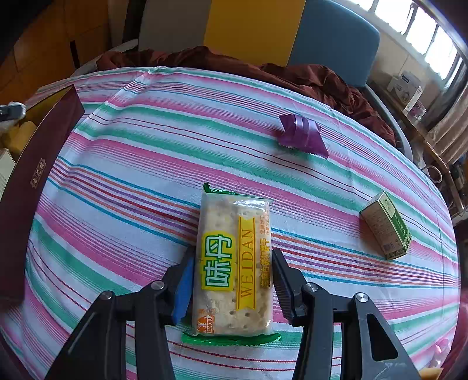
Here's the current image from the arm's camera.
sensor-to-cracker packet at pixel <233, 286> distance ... 9.5 centimeters.
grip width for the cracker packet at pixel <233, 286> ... 4.5 centimeters.
